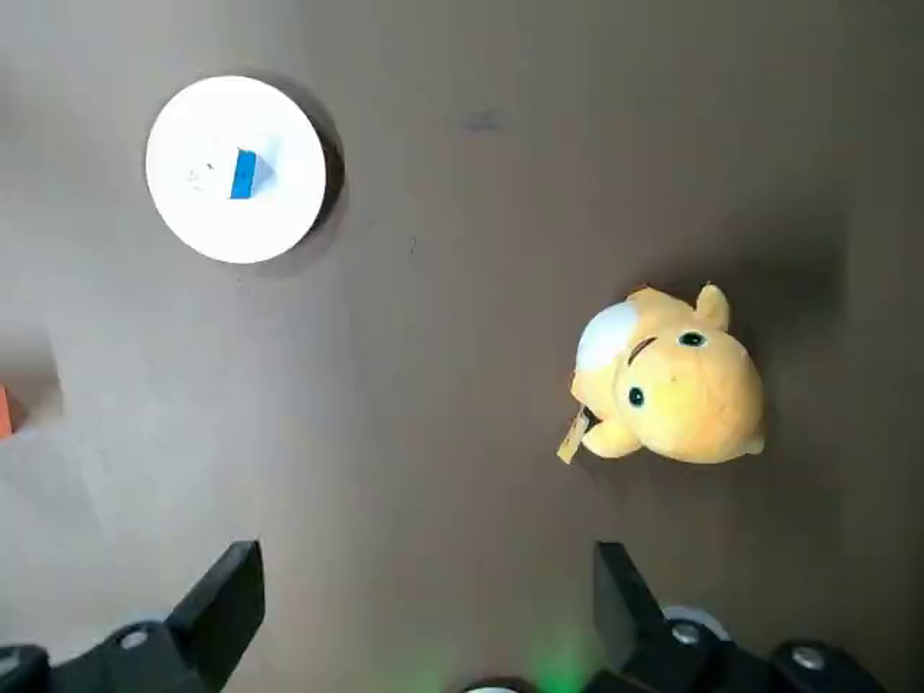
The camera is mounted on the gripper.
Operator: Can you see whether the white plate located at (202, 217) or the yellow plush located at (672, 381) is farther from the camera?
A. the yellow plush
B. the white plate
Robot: B
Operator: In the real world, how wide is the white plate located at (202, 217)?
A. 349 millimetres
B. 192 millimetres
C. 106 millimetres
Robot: B
